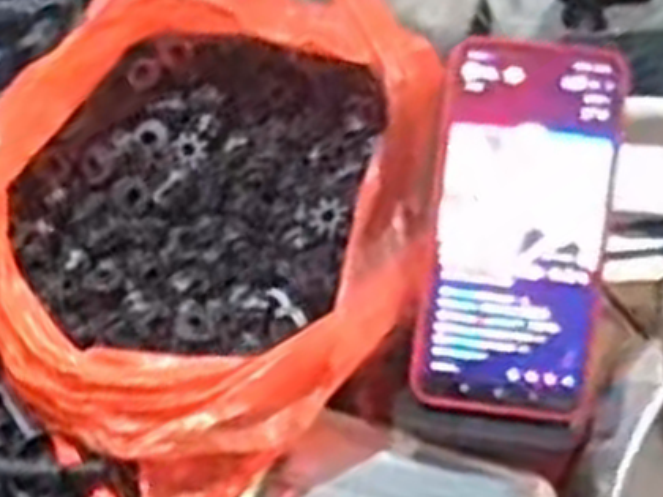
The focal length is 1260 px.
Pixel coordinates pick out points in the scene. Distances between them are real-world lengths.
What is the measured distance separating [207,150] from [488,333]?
0.590ft

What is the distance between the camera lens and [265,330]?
579 mm

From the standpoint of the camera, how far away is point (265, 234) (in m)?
0.621

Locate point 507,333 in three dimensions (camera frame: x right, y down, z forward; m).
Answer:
(0.077, 0.038, 0.570)

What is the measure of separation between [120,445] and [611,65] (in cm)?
27.1

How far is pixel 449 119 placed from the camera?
1.895 feet

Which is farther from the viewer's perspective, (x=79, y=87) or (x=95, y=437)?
(x=79, y=87)

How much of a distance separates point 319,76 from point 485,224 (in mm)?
146

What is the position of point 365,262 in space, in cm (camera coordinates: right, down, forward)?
(1.5, 0.6, 57.1)

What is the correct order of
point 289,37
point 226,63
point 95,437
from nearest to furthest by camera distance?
1. point 95,437
2. point 289,37
3. point 226,63

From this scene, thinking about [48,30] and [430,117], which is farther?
[48,30]

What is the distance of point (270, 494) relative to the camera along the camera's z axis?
1.863 ft

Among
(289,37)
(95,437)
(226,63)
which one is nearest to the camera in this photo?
(95,437)

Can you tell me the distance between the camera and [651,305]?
2.417ft

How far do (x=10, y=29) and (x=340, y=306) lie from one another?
0.273 m

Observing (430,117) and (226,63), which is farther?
(226,63)

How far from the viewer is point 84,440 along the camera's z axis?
1.763ft

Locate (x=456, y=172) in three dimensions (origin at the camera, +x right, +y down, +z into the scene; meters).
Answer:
(0.055, -0.034, 0.572)

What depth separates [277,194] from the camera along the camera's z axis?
63.3cm

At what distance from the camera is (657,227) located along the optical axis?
0.815 meters

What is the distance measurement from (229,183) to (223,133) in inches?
1.33

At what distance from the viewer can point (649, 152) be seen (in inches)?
33.23

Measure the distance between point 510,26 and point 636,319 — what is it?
0.694 ft
